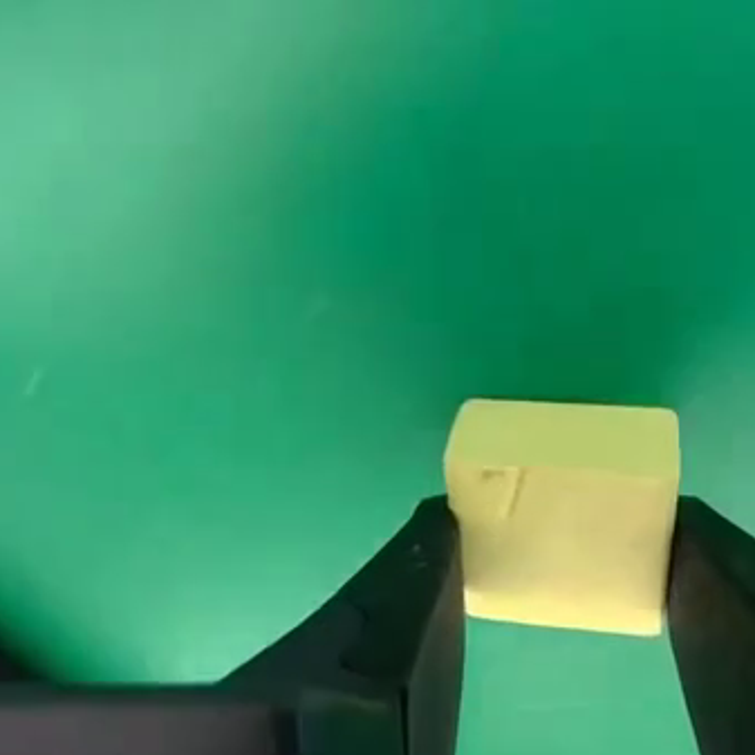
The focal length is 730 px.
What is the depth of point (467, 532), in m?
0.098
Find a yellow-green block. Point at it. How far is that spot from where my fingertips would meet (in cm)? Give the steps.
Where the fingertips would meet: pixel (554, 536), depth ≈ 11.0 cm
Yellow-green block: pixel (565, 514), depth ≈ 9.5 cm
Ahead = object depth − fingertip depth = 9.5 − 11.0 = -1.5 cm
Right of the fingertips ≈ 0.0 cm
Down from the fingertips ≈ -0.5 cm
Straight-line distance = √(ahead² + right² + down²) = √((-1.5)² + 0.0² + (-0.5)²) = 1.6 cm
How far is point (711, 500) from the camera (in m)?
0.136
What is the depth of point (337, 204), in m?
0.108
